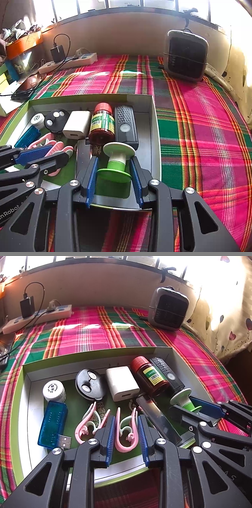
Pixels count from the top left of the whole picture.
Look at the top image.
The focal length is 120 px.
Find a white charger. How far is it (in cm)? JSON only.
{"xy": [77, 125], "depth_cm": 15.5}
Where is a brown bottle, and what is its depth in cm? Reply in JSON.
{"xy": [102, 124], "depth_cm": 13.8}
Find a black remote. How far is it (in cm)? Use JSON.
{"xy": [126, 124], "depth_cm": 14.5}
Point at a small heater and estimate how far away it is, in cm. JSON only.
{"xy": [186, 56], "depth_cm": 20.5}
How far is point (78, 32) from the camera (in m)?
0.391
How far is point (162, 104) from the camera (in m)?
0.199
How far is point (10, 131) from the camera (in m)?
0.157
